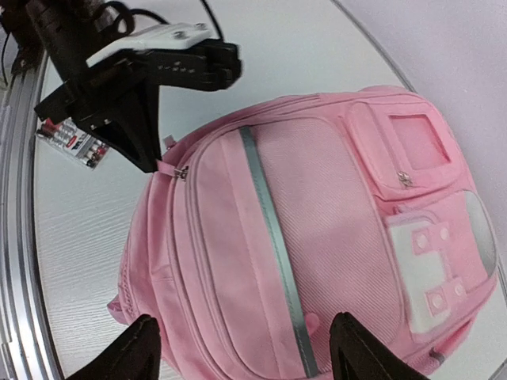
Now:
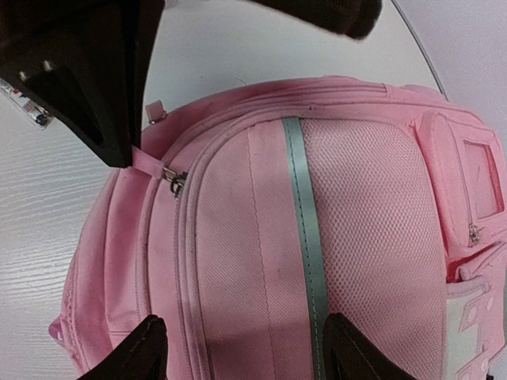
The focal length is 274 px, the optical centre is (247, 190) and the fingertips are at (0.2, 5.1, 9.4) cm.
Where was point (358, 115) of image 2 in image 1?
[291, 117]
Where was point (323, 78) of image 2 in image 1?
[272, 101]
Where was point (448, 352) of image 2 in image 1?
[405, 271]
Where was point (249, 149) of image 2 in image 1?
[222, 148]
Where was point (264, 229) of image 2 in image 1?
[236, 189]
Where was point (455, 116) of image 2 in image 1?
[380, 100]
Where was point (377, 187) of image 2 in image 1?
[310, 158]
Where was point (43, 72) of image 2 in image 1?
[104, 125]
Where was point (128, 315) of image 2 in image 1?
[164, 268]
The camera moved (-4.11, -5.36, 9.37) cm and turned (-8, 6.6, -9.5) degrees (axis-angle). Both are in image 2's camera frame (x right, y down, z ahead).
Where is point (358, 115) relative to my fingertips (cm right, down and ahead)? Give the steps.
In image 1: (291, 117)
Lens distortion: large, but it mostly cancels out here
Corrected for the turn = (291, 117) rotated by (8, -6.6, 9.5) degrees = (275, 82)
Shift in x = 275 - 358 = -83 px
Pixels from centre = 275 - 247 = 28 px
Depth = (focal length × move right - pixels from centre × move ahead) / shift = (274 × (-4.11) - 28 × 9.37) / (-83) = (-1126.14 - 262.36) / (-83) = -1388.5 / (-83) = 16.7 cm
Right of the camera ≈ 7.4 cm
Down from the camera ≈ -5.0 cm
From the fingertips = (right, down, depth) - fingertips = (7.4, -5.0, 16.7) - (0.2, 5.1, 9.4) = (7.2, -10.1, 7.3) cm
Between the fingers? no
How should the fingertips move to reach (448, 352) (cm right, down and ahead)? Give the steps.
In image 1: (405, 271)
Lens distortion: too large to triangulate
Depth ≈ 13.0 cm
Right of the camera ≈ 13.9 cm
Down from the camera ≈ 11.2 cm
From the fingertips = (right, down, depth) - fingertips = (13.9, 11.2, 13.0) - (0.2, 5.1, 9.4) = (13.7, 6.1, 3.6) cm
Between the fingers? no
